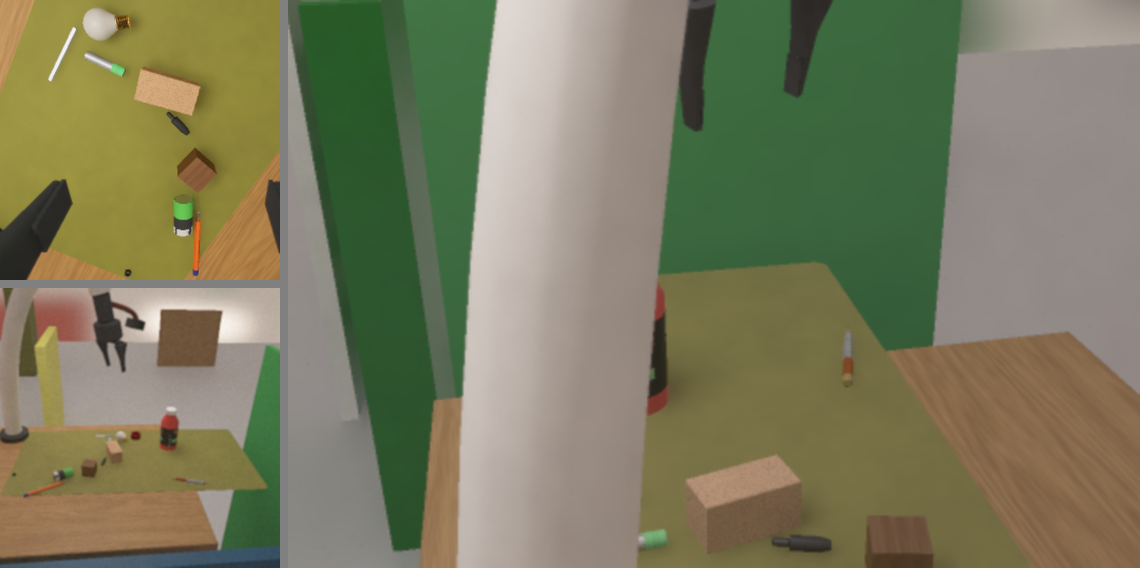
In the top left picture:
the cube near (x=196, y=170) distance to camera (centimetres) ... 35.3
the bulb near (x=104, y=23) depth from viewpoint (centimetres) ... 32.2
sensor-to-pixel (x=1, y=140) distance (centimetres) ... 40.4
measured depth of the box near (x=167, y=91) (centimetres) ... 32.7
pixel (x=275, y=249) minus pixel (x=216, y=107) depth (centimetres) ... 5.5
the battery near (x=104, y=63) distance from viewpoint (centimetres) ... 35.1
